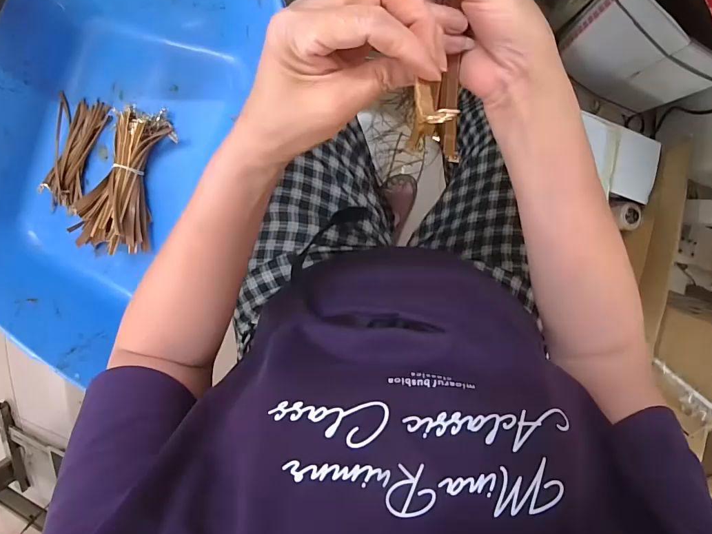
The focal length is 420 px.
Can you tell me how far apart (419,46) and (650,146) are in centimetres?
78.6

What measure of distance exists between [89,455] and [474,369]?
23.7 cm

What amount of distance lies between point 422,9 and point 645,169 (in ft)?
2.52

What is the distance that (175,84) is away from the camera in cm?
56.3

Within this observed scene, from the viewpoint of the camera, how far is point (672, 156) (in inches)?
25.95

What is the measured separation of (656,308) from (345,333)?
2.175 ft

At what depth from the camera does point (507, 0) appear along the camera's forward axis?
17.3cm

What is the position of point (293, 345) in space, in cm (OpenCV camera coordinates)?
(-4.5, 5.7, 29.7)

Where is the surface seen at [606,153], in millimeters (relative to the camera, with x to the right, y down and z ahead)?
(479, -208, 685)

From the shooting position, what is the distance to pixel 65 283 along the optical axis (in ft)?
1.87

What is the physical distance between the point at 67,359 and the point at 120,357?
0.33m

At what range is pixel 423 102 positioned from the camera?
183mm

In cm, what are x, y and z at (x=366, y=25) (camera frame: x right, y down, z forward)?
(0.4, -10.1, 15.7)

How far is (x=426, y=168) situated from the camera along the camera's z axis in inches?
38.87

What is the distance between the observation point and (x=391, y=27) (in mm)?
161

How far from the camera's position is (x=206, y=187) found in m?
0.24

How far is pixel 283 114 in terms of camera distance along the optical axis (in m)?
0.19

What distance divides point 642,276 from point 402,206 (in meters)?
0.56
